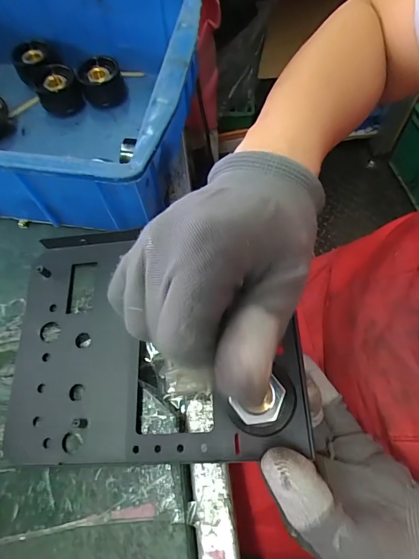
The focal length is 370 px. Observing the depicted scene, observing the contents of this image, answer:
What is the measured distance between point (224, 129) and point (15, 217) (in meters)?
1.010

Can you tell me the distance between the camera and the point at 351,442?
0.746 feet

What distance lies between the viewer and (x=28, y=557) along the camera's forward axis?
0.678 feet

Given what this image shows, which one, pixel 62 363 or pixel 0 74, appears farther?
pixel 0 74

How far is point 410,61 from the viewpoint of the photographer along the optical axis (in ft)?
0.994

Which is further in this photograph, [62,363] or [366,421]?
[366,421]

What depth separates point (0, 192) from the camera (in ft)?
0.877

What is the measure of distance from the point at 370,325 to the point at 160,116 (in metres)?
0.248

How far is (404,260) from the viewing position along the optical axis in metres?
0.339

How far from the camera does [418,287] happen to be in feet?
1.027

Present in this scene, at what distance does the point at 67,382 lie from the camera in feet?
0.795

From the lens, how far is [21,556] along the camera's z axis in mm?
207

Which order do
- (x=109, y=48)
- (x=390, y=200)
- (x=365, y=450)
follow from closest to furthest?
1. (x=365, y=450)
2. (x=109, y=48)
3. (x=390, y=200)

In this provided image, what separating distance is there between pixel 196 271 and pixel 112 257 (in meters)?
0.158

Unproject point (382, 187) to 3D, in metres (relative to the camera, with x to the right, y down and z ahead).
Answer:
(0.565, -0.302, 1.217)

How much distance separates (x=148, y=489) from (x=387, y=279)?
267 mm

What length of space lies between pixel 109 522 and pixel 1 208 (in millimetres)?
237

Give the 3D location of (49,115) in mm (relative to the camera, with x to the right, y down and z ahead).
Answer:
(-149, -153, 346)

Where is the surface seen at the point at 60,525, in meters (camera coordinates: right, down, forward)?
(-0.086, 0.141, 0.213)

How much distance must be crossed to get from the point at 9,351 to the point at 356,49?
0.329m

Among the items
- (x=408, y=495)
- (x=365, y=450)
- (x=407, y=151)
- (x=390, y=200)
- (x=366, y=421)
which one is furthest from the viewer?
(x=390, y=200)

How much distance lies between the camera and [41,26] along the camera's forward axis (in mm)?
348
